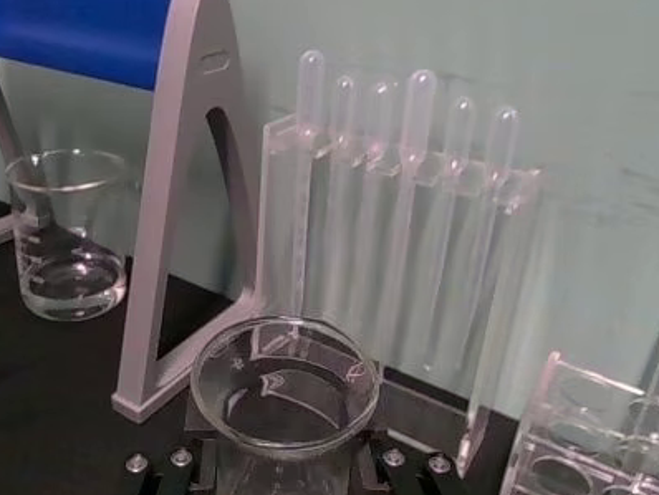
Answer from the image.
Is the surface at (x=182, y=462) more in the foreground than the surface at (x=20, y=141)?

yes

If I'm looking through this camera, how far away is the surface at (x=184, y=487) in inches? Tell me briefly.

Around 5 in.

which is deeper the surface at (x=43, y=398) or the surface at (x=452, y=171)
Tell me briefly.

The farther one is the surface at (x=43, y=398).

